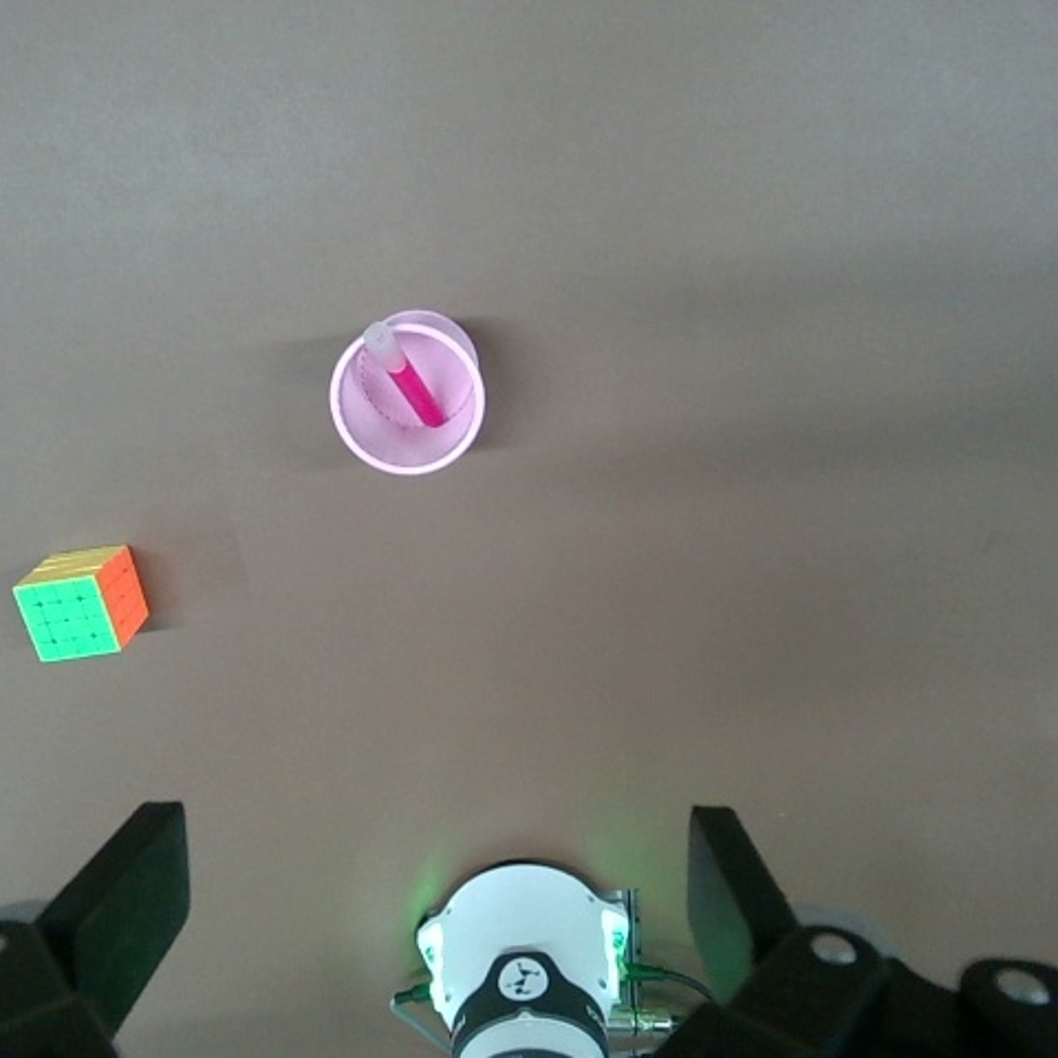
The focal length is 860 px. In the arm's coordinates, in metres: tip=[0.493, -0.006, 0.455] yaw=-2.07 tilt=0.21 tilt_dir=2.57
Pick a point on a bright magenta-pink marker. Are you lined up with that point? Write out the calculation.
Bright magenta-pink marker: pixel (400, 382)
Going straight down, the gripper lands at: (485, 437)
Error right in the picture ≈ -0.050 m
Error up in the picture ≈ 0.047 m
Picture right, in the arm's axes = (cos(yaw), sin(yaw)) = (cos(-2.07), sin(-2.07)) = (-0.479, -0.878)
Picture up, in the arm's axes = (-sin(yaw), cos(yaw)) = (0.878, -0.479)
Move = error right × picture right + error up × picture up = -0.050 × (-0.479, -0.878) + 0.047 × (0.878, -0.479) = (0.065, 0.021) m
Goal = tip + move = (0.493, -0.006) + (0.065, 0.021) = (0.558, 0.015) m
Distance to move = √(0.065² + 0.021²) = 0.068 m
Lined up (within 0.02 m)? 0.068 ≥ 0.02, so no
